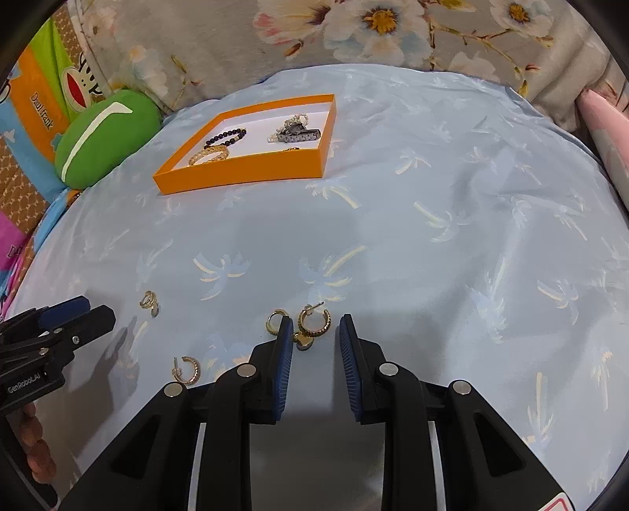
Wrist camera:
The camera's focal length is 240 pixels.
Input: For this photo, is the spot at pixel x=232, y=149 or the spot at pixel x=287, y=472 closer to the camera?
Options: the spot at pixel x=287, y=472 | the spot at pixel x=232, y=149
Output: the spot at pixel x=287, y=472
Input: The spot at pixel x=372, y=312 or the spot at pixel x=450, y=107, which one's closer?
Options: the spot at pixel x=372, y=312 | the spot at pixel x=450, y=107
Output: the spot at pixel x=372, y=312
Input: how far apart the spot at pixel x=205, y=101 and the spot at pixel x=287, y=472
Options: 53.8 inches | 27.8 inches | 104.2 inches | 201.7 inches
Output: 27.8 inches
